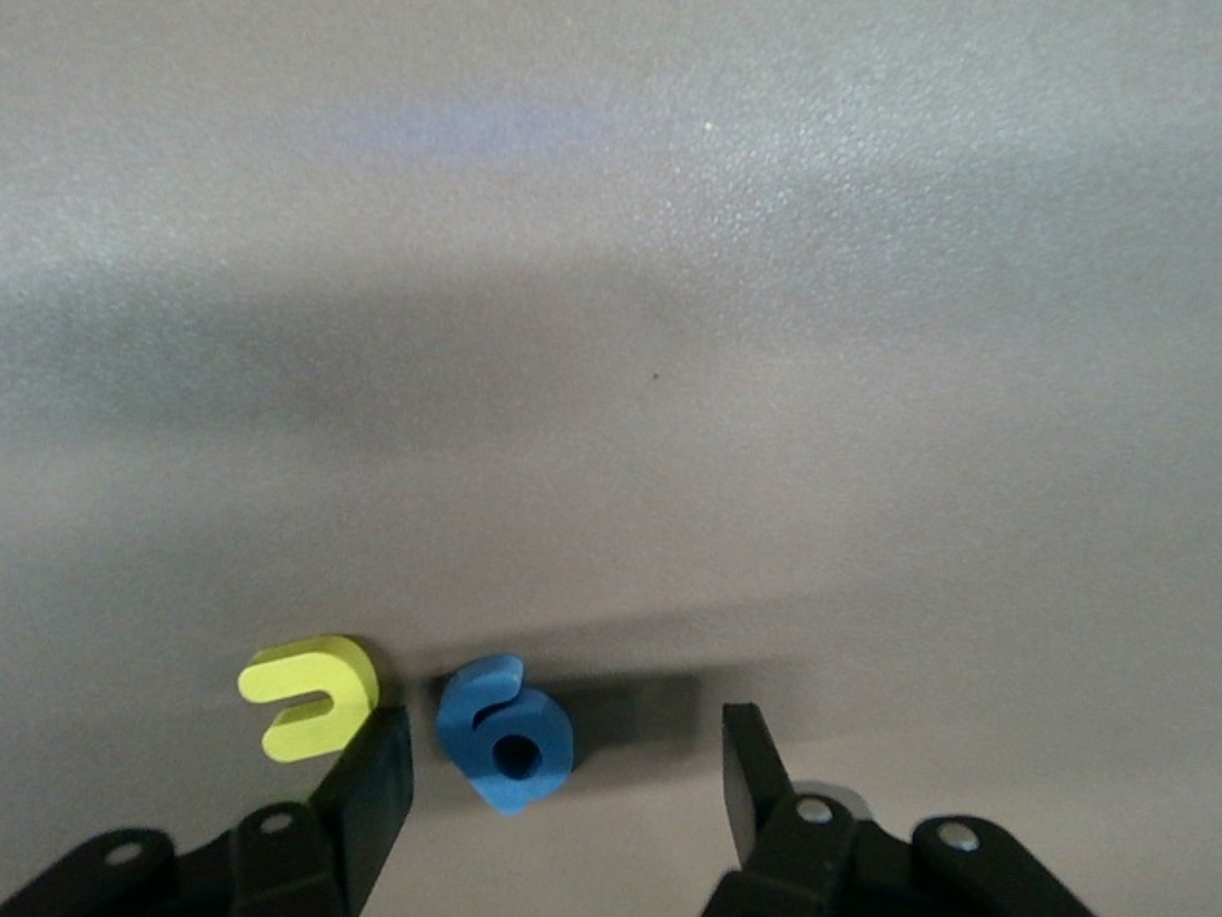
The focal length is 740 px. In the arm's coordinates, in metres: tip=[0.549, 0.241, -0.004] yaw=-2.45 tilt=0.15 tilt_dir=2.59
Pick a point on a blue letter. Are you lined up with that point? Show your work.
Blue letter: pixel (505, 730)
Where the gripper would land: (566, 730)
Error right in the image: about -0.013 m
Error up in the image: about 0.005 m
Image right, in the arm's axes = (cos(yaw), sin(yaw)) = (cos(-2.45), sin(-2.45)) = (-0.770, -0.638)
Image up, in the arm's axes = (-sin(yaw), cos(yaw)) = (0.638, -0.770)
Move = error right * image right + error up * image up = -0.013 * (-0.770, -0.638) + 0.005 * (0.638, -0.770) = (0.013, 0.004) m
Target = tip + move = (0.549, 0.241) + (0.013, 0.004) = (0.562, 0.245) m
Distance to move = sqrt(0.013^2 + 0.004^2) = 0.014 m
Lined up (within 0.02 m)? 0.014 < 0.02, so yes
